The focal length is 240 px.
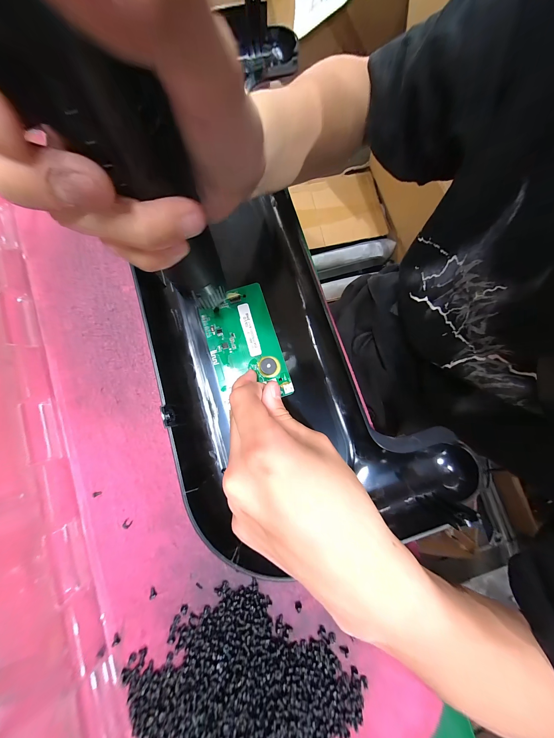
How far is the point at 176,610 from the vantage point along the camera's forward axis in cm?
18.1

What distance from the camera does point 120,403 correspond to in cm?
20.7

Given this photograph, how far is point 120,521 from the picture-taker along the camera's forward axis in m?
0.191

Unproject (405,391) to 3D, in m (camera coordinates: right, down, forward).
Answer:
(0.204, 0.035, 0.380)

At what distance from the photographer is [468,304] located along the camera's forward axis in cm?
25.5

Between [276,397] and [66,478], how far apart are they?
0.185m

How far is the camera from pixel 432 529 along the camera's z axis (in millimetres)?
157

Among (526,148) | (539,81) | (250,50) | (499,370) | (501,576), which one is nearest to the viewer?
(539,81)

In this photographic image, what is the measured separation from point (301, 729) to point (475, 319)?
14.41 inches

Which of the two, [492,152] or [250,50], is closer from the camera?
[492,152]

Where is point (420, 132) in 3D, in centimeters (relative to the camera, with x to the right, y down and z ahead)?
(12.7, -20.9, 21.1)

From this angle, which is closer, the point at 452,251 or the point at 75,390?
the point at 75,390

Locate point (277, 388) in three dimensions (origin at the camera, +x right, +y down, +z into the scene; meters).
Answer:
(0.000, 0.014, 0.171)

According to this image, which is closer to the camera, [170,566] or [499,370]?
[170,566]

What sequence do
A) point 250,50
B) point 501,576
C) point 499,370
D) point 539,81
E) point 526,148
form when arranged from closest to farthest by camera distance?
point 539,81
point 526,148
point 499,370
point 250,50
point 501,576

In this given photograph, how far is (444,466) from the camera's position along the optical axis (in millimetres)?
190

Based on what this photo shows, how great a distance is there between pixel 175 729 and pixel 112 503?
152 mm

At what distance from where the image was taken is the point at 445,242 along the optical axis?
0.874 ft

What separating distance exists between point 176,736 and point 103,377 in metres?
0.259

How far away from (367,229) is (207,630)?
110.0 centimetres

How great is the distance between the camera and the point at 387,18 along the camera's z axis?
0.720 metres

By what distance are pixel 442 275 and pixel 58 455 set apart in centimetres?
43.0

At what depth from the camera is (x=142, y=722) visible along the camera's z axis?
16.3cm
